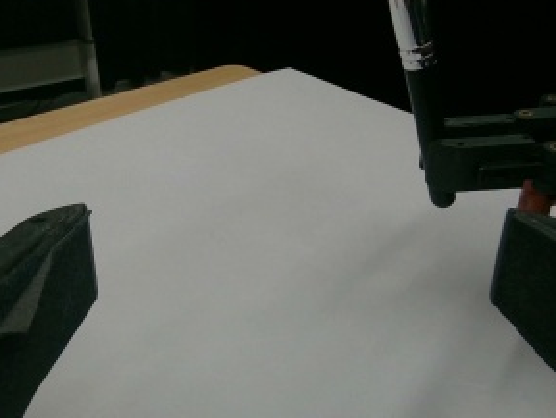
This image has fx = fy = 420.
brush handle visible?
yes

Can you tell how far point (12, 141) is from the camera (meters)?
0.384

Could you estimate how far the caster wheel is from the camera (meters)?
caster wheel not visible

